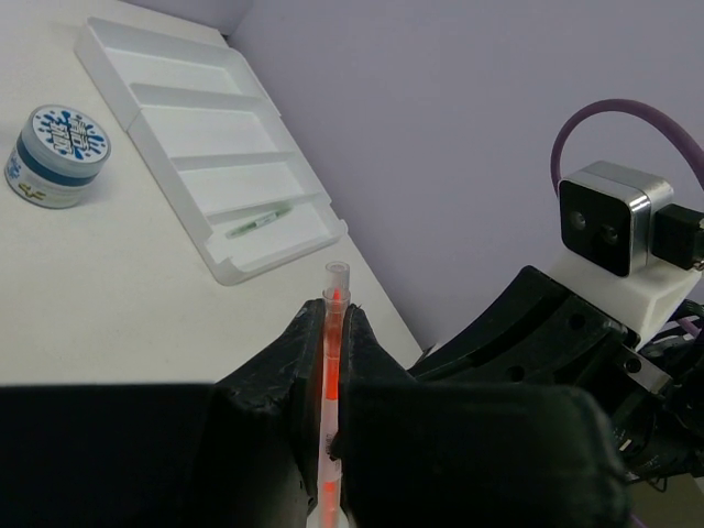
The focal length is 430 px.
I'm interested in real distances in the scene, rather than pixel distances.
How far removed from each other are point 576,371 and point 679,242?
6.7 cm

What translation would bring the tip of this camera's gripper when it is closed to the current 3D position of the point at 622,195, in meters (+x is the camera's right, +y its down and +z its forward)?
(0.117, -0.047, 0.026)

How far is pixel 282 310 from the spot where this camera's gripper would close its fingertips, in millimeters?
413

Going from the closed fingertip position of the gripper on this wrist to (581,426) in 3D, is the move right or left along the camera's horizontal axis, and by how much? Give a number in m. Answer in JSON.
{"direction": "right", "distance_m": 0.023}

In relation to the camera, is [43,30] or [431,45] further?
[431,45]

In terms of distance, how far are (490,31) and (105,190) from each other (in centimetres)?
55.4

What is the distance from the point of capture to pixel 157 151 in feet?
1.62

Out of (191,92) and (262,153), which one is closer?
(191,92)

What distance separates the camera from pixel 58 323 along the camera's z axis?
1.161ft

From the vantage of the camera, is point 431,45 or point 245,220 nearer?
point 245,220

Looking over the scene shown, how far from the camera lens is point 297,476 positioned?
7.0 cm

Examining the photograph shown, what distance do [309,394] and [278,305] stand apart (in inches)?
18.83

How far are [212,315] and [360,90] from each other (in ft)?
1.53

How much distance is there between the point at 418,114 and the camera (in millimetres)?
696

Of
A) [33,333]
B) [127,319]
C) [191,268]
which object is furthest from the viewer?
[191,268]

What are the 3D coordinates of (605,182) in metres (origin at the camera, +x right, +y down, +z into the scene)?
(0.111, -0.038, 0.187)

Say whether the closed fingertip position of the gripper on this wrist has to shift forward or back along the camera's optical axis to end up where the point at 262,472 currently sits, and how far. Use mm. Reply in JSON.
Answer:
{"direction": "back", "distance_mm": 93}

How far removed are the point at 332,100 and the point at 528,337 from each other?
0.67m

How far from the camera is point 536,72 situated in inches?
23.86

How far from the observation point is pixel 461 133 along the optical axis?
0.67 m

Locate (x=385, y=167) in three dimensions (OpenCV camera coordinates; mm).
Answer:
(58, -172, 744)

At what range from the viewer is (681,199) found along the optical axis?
0.56 metres

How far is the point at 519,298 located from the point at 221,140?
21.27 inches

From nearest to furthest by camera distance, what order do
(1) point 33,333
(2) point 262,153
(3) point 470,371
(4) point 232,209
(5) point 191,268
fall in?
1. (3) point 470,371
2. (1) point 33,333
3. (5) point 191,268
4. (4) point 232,209
5. (2) point 262,153

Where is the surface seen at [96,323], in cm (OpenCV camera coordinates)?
(-22.4, 4.9, 37.6)

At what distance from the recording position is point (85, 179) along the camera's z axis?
38.2cm

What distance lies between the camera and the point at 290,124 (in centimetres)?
80.7
